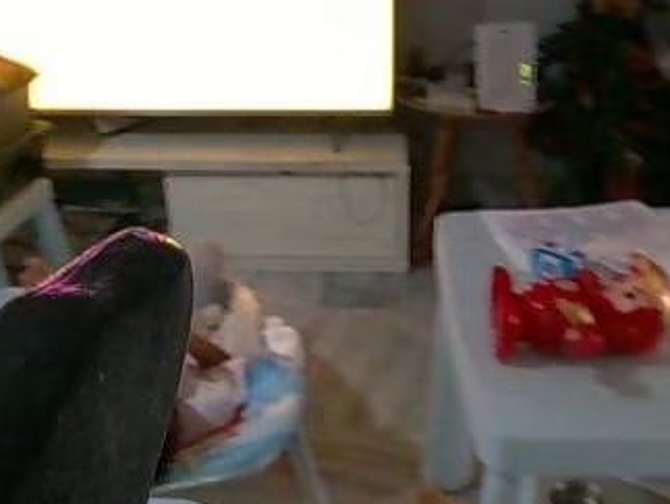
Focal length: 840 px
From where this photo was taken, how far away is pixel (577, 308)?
Approximately 823 mm

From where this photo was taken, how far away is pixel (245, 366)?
Approximately 1203 mm

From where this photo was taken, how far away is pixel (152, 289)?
Approximately 88 mm

